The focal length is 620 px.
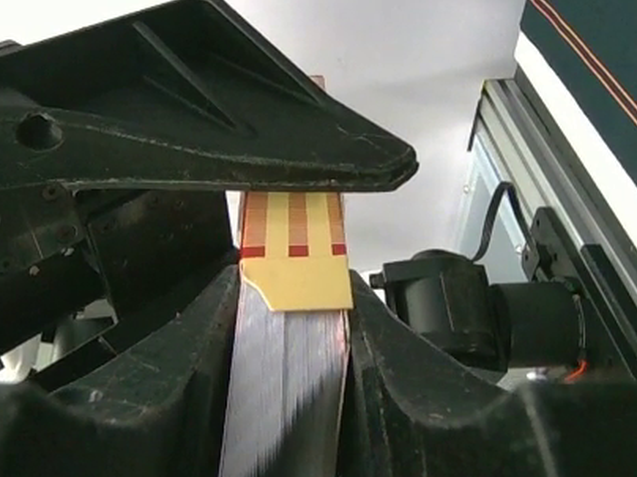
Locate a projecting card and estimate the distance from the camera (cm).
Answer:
[294,263], 12.2 cm

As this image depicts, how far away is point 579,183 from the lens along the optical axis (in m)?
0.473

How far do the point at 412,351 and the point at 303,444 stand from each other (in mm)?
25

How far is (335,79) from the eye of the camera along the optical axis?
64.6 centimetres

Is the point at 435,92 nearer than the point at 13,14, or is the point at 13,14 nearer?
the point at 13,14

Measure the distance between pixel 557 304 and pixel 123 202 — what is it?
35.9 centimetres

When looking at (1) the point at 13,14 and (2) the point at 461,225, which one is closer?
(1) the point at 13,14

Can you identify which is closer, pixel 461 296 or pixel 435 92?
pixel 461 296

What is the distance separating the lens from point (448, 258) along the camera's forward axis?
43.8 cm

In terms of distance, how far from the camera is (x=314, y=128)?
152mm

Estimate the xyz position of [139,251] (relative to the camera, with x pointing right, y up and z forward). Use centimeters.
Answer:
(-5.2, -0.4, 17.9)

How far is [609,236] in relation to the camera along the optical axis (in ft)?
1.436

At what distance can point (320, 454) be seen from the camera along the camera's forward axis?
10.4 centimetres

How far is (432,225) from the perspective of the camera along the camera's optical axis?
801 mm

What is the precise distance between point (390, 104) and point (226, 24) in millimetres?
521

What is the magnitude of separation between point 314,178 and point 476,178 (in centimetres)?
59.3

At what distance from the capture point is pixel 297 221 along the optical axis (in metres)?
0.133

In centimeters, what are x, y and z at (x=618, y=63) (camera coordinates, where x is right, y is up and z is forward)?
(19.9, 11.6, 40.7)
